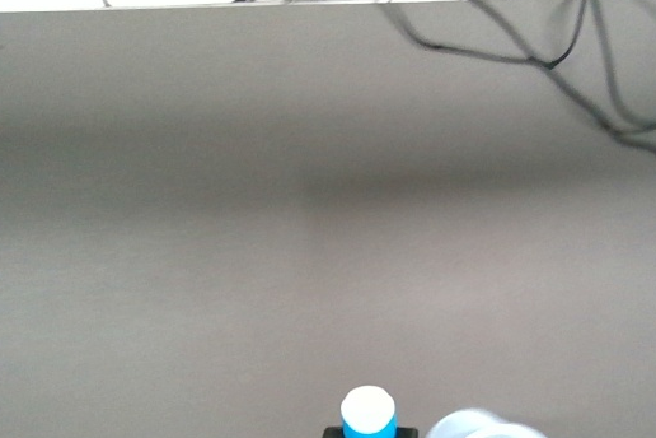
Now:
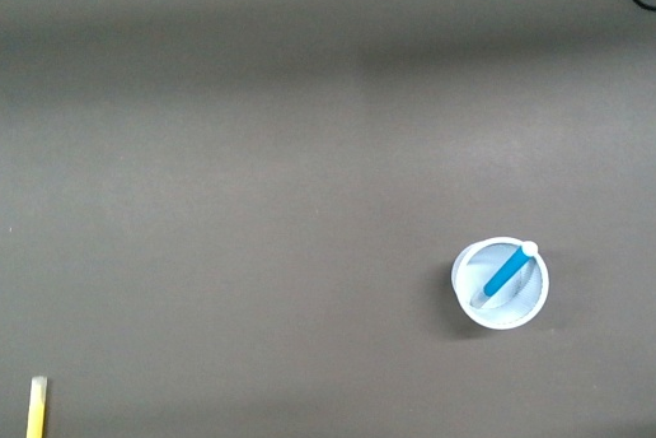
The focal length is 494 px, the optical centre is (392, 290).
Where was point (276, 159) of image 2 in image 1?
[191, 310]
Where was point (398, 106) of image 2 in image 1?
[351, 244]
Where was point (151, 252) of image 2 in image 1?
out of view
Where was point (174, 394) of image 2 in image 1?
out of view
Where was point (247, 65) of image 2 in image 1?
[156, 192]
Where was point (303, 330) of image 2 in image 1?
out of view
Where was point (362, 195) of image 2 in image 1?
[306, 355]
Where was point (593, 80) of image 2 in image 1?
[576, 218]
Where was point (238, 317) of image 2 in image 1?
out of view
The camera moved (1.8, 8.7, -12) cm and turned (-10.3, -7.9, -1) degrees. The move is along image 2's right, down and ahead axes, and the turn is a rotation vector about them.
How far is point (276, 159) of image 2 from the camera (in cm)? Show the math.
Match in image 1: (191, 310)
Lens distortion: small
Without the rotation = (191, 310) rotated by (10.3, 7.9, 1) degrees = (266, 219)
Parallax in y = 219 - 159 = 60 px
Pixels from centre = 219 - 290 = -71 px
Depth = (focal length * move down - pixels from centre * move ahead) / parallax = (494 * 8.7 - (-71) * (-12)) / 60 = (4297.8 - 852) / 60 = 3445.8 / 60 = 57.4 cm
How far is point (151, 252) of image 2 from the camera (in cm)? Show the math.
Match in image 1: out of view, so can't triangulate
Depth ~ 58.3 cm
